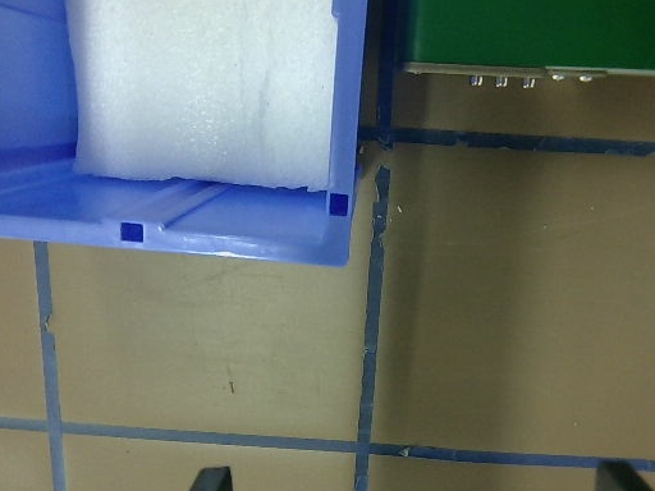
1. Camera distance of the surface at (x=330, y=173)? Tell me briefly.
The surface at (x=330, y=173) has a depth from the camera of 27.6 cm.
2. Camera distance of the surface at (x=520, y=13)? Tell me briefly.
The surface at (x=520, y=13) has a depth from the camera of 30.7 cm.
3. Camera distance of the surface at (x=343, y=141)? Tell me briefly.
The surface at (x=343, y=141) has a depth from the camera of 27.0 cm.
